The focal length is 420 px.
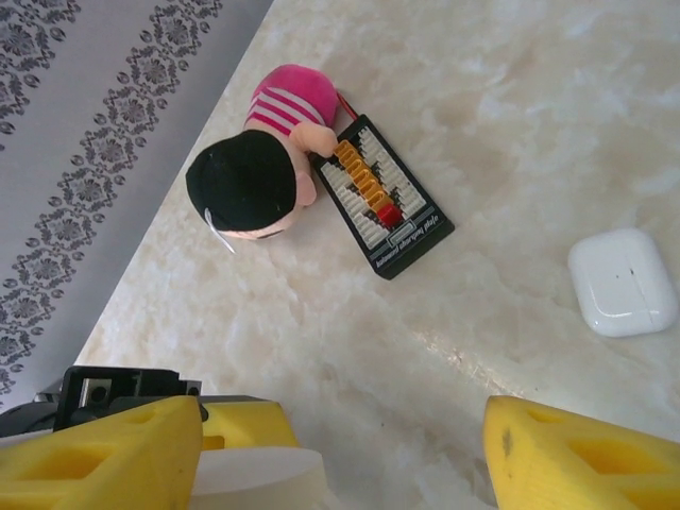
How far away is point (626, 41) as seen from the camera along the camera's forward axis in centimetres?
28.3

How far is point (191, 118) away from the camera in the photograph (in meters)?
0.602

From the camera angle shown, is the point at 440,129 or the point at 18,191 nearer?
the point at 440,129

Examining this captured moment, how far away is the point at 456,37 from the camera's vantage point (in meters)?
0.367

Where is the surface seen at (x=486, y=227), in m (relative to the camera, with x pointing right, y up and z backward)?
(0.105, 0.023, -0.299)

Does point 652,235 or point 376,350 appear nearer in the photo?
point 652,235

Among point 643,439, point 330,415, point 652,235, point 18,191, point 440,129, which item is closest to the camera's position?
point 643,439

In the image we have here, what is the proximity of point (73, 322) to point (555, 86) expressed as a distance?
653mm

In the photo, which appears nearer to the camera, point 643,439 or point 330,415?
point 643,439

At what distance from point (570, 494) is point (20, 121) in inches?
23.82

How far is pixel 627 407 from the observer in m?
0.224

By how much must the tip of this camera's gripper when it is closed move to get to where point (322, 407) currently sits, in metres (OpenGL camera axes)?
(-0.015, -0.082, -0.238)

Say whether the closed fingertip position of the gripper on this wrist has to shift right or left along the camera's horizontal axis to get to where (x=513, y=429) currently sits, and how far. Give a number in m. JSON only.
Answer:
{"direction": "right", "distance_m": 0.032}

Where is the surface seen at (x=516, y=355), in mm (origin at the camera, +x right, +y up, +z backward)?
(112, -61, -263)

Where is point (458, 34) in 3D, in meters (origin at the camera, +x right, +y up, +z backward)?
(0.104, 0.199, -0.366)

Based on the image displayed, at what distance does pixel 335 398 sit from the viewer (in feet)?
1.073

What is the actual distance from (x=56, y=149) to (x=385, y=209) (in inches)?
17.09

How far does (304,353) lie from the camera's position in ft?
1.171

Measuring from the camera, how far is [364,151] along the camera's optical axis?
36.4 cm

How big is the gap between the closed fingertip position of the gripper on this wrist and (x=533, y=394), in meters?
0.202

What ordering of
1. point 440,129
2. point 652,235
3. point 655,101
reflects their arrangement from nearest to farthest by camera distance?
point 652,235, point 655,101, point 440,129

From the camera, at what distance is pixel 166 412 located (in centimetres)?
8.0

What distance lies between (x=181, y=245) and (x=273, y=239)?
0.509 feet

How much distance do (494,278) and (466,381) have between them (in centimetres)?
7.2

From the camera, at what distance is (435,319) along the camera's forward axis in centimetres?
30.1

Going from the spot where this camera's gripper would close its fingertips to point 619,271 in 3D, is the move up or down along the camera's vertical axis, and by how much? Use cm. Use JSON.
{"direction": "up", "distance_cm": 2.9}

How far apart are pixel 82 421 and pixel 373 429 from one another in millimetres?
201
